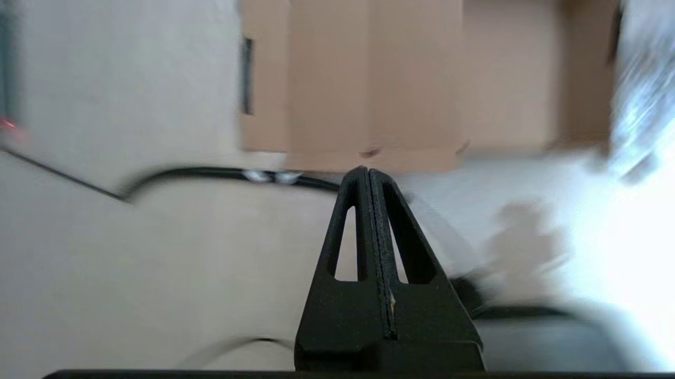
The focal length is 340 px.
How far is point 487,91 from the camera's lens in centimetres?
69.3

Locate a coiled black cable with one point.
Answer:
[222,174]

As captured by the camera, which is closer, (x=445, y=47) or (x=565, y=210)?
(x=445, y=47)

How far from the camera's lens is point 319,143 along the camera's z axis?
62.7 cm

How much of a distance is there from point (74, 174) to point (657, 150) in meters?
1.136

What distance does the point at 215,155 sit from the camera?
627 mm

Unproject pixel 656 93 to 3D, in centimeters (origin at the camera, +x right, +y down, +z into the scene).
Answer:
(63.2, -19.7, 66.6)

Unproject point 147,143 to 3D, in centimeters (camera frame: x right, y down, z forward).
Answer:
(-33.9, -8.8, 61.0)

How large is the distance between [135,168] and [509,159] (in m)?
0.724

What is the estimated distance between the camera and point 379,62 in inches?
23.49

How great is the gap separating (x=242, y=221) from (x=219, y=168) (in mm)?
106

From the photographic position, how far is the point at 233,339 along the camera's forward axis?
640 millimetres

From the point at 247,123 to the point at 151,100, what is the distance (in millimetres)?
172

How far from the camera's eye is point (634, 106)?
67.8 cm

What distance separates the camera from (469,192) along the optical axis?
697 millimetres

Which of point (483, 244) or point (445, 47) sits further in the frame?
point (483, 244)

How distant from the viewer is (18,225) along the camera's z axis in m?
0.585
